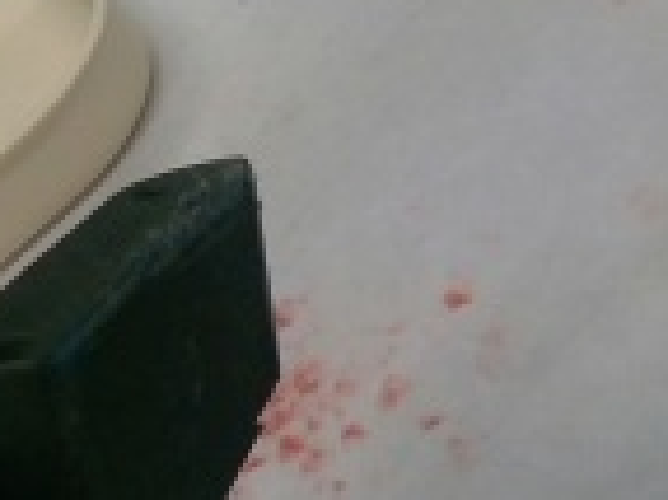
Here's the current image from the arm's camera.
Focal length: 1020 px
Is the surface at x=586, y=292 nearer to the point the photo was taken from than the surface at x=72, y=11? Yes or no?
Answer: Yes.
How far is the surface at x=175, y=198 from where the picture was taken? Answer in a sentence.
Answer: The depth of the surface at x=175, y=198 is 101 millimeters.
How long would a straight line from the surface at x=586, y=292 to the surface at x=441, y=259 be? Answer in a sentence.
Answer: In the real scene, the surface at x=586, y=292 and the surface at x=441, y=259 are separated by 27 millimeters, point to point.
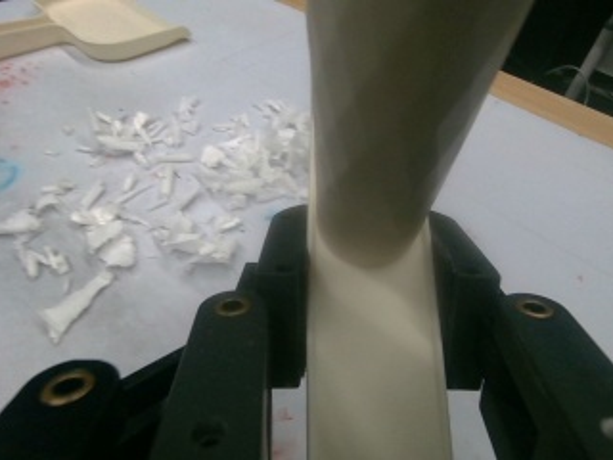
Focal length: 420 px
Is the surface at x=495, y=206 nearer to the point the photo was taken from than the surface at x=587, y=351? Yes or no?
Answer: No.
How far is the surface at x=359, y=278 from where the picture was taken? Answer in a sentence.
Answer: The depth of the surface at x=359, y=278 is 88 millimeters.
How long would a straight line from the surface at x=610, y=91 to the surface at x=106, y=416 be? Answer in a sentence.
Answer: In the real scene, the surface at x=610, y=91 and the surface at x=106, y=416 are separated by 1832 millimeters, point to point.
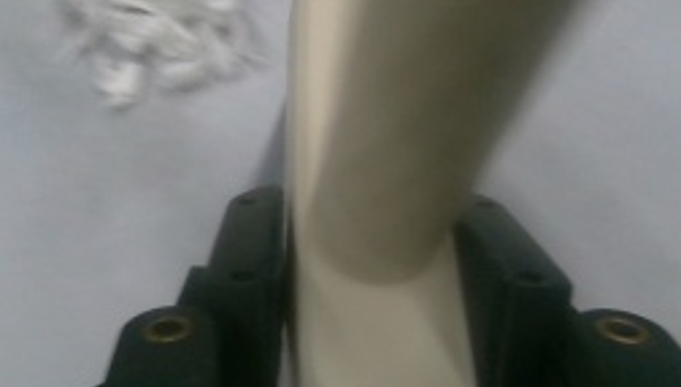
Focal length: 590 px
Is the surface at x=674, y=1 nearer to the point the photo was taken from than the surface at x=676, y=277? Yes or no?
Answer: No.
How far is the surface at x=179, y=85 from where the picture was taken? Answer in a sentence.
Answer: The depth of the surface at x=179, y=85 is 228 millimeters.
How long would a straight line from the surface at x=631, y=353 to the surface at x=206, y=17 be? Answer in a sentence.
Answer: In the real scene, the surface at x=631, y=353 and the surface at x=206, y=17 are separated by 220 millimeters, point to point.
